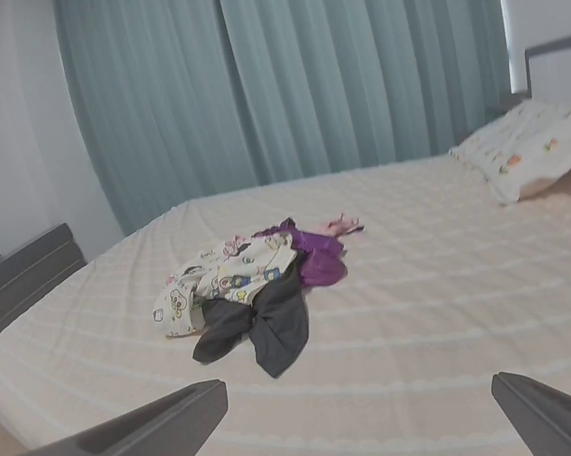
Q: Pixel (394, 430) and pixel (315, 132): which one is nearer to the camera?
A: Pixel (394, 430)
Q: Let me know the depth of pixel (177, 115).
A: 7 feet
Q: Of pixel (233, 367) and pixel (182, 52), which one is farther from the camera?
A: Pixel (182, 52)
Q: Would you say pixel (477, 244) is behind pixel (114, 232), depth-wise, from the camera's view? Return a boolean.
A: False
